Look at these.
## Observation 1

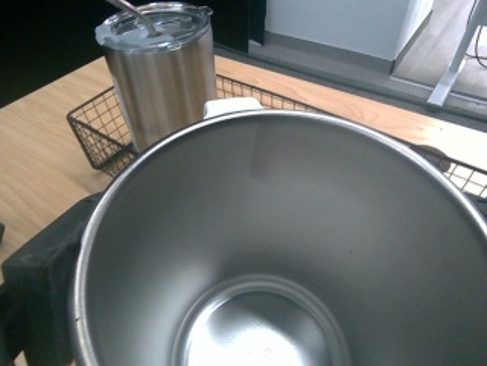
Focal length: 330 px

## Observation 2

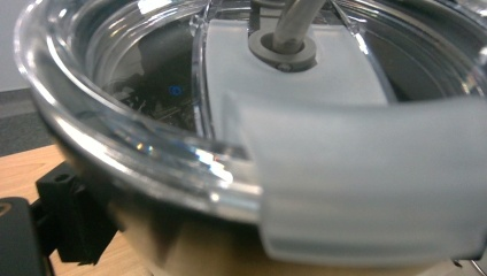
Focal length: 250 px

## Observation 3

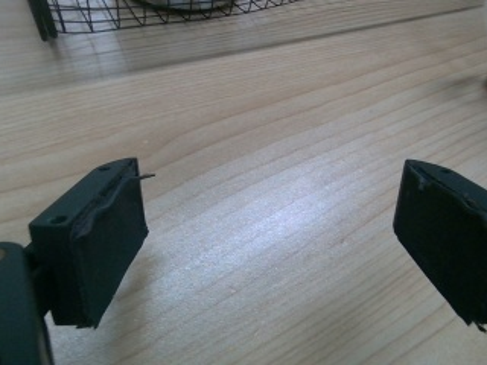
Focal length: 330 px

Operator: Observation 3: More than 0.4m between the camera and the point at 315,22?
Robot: No.
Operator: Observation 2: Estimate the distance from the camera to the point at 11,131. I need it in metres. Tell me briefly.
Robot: Looks like 1.283m.
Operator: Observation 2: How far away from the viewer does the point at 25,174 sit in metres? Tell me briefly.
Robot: Roughly 0.344m from the viewpoint.
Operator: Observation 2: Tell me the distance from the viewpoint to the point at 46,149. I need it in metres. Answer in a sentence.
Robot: The camera is 0.381m from the point at 46,149.
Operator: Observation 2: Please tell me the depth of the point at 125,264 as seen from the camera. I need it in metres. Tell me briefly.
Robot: Roughly 0.272m from the viewpoint.
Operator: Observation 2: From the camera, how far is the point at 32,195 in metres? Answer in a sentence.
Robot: I'd say 0.320m.
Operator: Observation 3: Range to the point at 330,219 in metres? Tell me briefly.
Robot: Approximately 0.142m.
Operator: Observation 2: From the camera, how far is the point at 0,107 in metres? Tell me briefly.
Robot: Roughly 1.415m.
